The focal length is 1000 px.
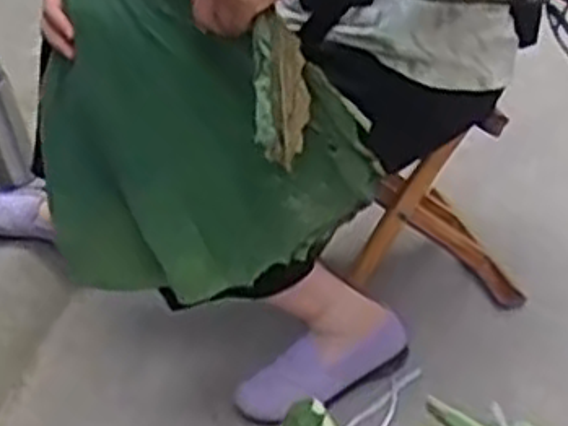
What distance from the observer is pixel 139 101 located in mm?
1041

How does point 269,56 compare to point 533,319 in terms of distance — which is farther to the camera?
point 533,319

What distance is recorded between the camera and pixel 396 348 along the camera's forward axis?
1309 mm

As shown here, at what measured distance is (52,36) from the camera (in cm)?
107.1

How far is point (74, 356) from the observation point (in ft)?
5.018

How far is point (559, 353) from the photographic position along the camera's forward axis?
1289mm

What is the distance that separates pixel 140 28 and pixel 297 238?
0.278m

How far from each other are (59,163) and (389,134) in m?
0.411

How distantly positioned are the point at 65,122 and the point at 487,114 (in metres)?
0.503

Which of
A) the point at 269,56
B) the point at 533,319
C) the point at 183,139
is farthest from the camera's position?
the point at 533,319

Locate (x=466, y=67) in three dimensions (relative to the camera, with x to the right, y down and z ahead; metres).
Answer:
(0.210, -0.168, 1.152)

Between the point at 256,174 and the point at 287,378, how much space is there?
1.113ft

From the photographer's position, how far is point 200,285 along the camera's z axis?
1139 mm

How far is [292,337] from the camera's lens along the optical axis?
1.306 m

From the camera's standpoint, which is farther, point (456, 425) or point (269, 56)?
point (456, 425)

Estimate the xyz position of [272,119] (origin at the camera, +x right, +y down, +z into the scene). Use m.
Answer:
(-0.010, -0.082, 0.877)

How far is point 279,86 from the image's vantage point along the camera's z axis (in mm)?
902

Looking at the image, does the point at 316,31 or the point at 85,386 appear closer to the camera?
the point at 316,31

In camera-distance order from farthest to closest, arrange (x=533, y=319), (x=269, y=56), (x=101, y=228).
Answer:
(x=533, y=319) → (x=101, y=228) → (x=269, y=56)

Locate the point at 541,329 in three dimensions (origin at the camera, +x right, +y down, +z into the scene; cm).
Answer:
(33.8, 15.3, 132.7)

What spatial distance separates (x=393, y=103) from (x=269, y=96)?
0.348 metres

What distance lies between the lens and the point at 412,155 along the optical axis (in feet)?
4.195

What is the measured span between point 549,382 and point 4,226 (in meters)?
0.865
